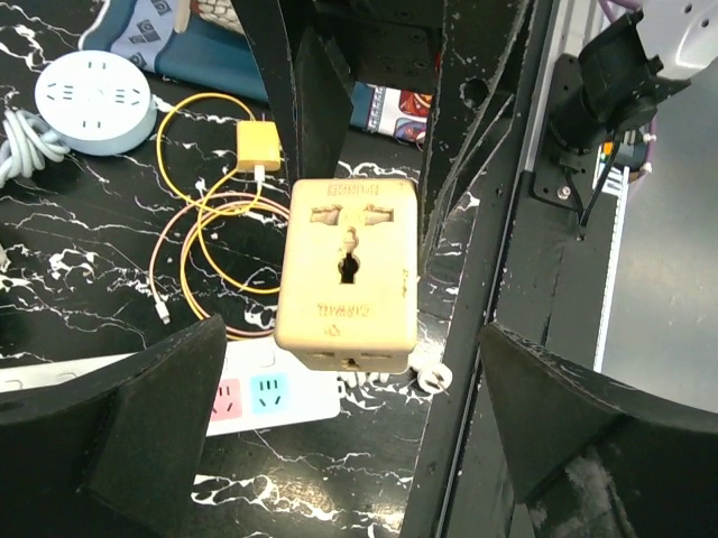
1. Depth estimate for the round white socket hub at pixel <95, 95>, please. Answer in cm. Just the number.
41.8
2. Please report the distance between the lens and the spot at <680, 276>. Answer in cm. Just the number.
50.4
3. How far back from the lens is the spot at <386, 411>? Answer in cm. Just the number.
42.8
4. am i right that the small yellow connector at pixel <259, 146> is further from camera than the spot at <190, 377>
Yes
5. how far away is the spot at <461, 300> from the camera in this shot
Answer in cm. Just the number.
46.9
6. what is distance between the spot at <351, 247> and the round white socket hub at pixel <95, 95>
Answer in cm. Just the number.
39.8
